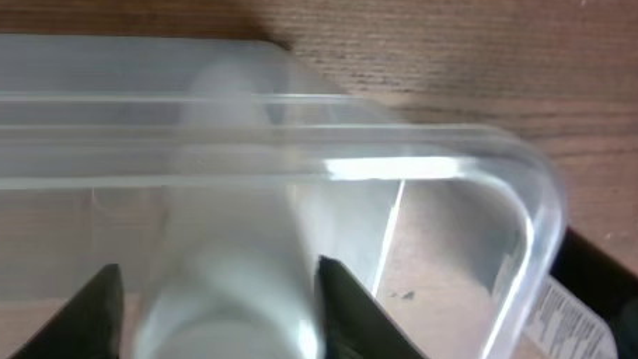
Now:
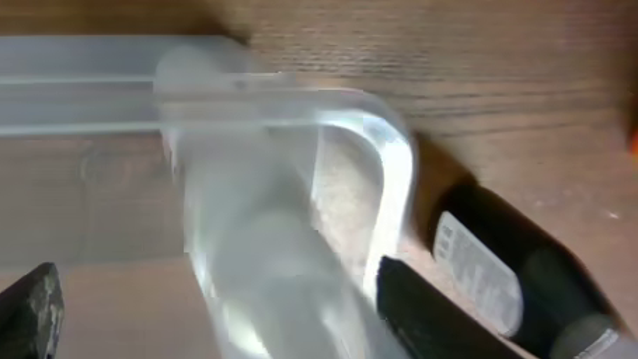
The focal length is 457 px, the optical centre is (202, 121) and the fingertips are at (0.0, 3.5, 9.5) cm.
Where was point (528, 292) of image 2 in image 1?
[625, 350]
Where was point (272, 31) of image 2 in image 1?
[333, 37]
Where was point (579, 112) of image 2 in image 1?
out of view
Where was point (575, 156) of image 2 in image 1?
out of view
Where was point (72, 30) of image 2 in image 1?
[93, 28]
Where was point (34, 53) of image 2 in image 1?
[48, 56]
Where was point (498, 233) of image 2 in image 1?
[589, 279]
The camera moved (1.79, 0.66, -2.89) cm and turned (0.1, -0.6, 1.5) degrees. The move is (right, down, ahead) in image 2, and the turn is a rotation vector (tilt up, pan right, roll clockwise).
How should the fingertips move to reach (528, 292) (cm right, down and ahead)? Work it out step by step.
Same point in image 1: (625, 350)
Lens distortion: small
Corrected for the turn = (625, 350) rotated by (-0.1, 0.6, -1.5) degrees = (640, 342)
Disparity in x = 640 - 528 = 112 px
Pixels from centre = 640 - 202 = 438 px
Depth = (focal length * move right - pixels from centre * move ahead) / disparity = (457 * 1.79 - 438 * (-2.89)) / 112 = (818.03 - (-1265.82)) / 112 = 2083.85 / 112 = 18.6 cm
Right of the camera: about 13.5 cm
Down from the camera: about 7.1 cm
Offset = (right, down, depth) - fingertips = (13.5, 7.1, 18.6) - (0.0, 3.5, 9.5) = (13.5, 3.6, 9.1) cm
Between the fingers? no
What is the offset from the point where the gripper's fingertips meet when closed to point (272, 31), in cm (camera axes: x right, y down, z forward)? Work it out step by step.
Same point in image 1: (333, 37)
Lens distortion: small
Corrected for the turn = (333, 37) rotated by (-0.1, 0.6, -1.5) degrees = (336, 34)
Disparity in x = 336 - 272 = 64 px
Pixels from centre = 336 - 202 = 134 px
Depth = (focal length * move right - pixels from centre * move ahead) / disparity = (457 * 1.79 - 134 * (-2.89)) / 64 = (818.03 - (-387.26)) / 64 = 1205.29 / 64 = 18.8 cm
Right of the camera = (x - centre x) * depth / focal length = (272 - 202) * 18.8 / 457 = 2.9 cm
Down from the camera = (y - centre y) * depth / focal length = (31 - 121) * 18.8 / 457 = -3.7 cm
Offset = (right, down, depth) - fingertips = (2.9, -3.7, 18.8) - (0.0, 3.5, 9.5) = (2.9, -7.2, 9.3) cm
Between the fingers? no
